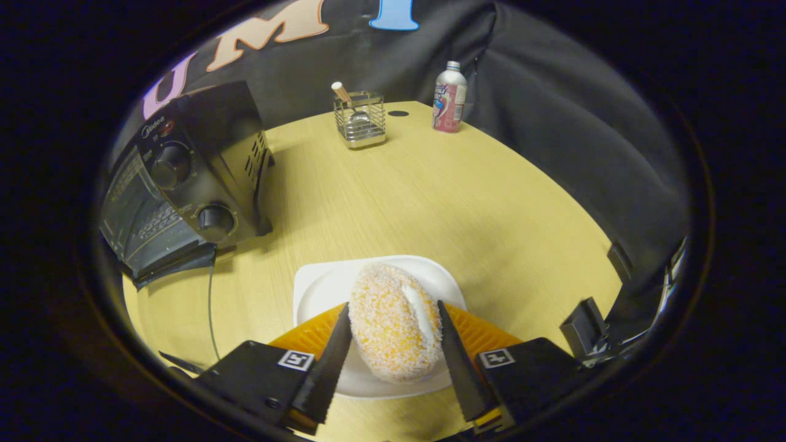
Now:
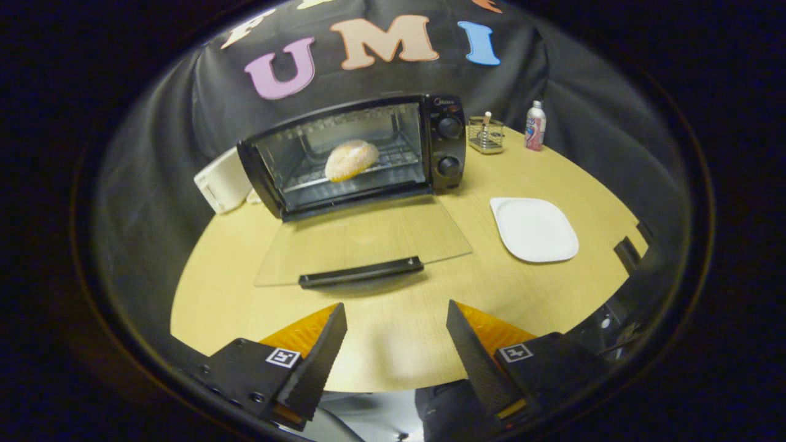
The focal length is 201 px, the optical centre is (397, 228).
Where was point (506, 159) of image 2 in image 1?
[386, 154]
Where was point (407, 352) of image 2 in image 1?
out of view
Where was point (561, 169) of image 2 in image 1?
[487, 162]
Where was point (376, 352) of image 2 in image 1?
out of view
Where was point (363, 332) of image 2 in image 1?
out of view
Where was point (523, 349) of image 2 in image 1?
on the gripper
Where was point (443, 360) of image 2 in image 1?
out of view
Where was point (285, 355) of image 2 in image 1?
on the gripper
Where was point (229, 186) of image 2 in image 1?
out of view
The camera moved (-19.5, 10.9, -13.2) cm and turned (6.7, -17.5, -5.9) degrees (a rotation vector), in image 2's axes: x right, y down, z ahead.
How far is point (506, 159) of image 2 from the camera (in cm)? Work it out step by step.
In image 1: (386, 154)
Lens distortion: too large to triangulate
Depth by eye ≈ 43.9 cm
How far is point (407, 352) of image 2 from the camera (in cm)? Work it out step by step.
In image 1: out of view, so can't triangulate
Depth by eye ≈ 16.7 cm
